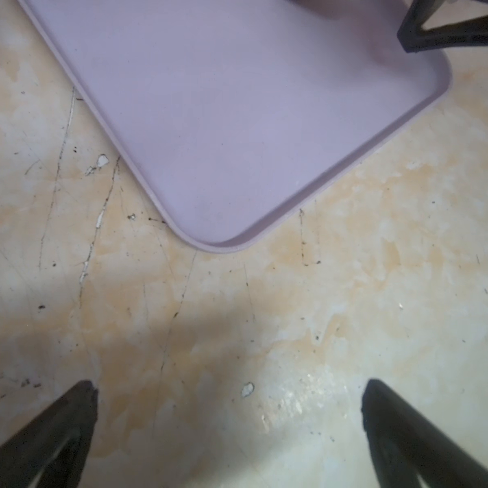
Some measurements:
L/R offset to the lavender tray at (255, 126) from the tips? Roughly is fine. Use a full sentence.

To line the gripper up with the lavender tray at (255, 126), it needs to move 0.02 m to the right.

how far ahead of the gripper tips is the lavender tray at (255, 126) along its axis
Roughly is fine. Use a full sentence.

The axial distance from the jaws to the lavender tray at (255, 126) is 0.13 m.

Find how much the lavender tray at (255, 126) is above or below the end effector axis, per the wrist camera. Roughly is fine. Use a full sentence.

Looking through the wrist camera, the vertical separation between the gripper's forward line and the lavender tray at (255, 126) is 0.07 m up.

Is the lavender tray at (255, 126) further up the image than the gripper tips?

Yes.

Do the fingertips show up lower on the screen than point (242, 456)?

No.

